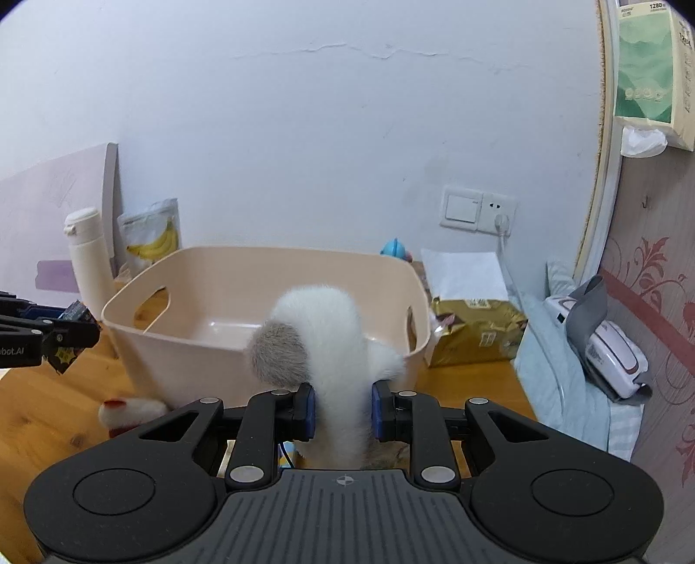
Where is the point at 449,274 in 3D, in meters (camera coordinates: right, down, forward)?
(0.141, -0.041, 0.421)

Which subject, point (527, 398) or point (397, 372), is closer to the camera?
point (397, 372)

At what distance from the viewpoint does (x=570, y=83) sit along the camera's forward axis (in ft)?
1.514

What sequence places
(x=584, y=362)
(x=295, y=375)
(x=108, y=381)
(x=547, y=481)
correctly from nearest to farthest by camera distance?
(x=547, y=481), (x=295, y=375), (x=108, y=381), (x=584, y=362)

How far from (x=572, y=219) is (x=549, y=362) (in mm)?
445

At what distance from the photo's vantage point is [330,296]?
0.428ft

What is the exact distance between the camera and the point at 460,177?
1.995 ft

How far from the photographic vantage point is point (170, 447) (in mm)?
61

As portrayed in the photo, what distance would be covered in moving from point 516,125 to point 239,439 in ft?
2.406

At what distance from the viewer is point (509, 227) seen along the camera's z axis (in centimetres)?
64.6

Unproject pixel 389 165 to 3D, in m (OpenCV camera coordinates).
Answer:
(0.091, -0.282, 0.609)

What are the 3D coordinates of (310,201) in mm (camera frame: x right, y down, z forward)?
(-71, -218, 654)

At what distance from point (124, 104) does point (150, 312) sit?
1.804 ft

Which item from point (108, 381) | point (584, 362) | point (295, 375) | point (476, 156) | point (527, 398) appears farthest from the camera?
point (476, 156)

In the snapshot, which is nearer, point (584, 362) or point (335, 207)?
point (584, 362)

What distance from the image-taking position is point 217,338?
41.0 centimetres

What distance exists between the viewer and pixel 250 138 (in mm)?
591

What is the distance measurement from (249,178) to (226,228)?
128mm

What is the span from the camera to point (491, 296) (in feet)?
1.338

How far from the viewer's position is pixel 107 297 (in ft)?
1.373

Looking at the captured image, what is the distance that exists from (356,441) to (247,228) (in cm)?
65.2

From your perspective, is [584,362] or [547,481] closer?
[547,481]

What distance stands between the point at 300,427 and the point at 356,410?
0.033 m
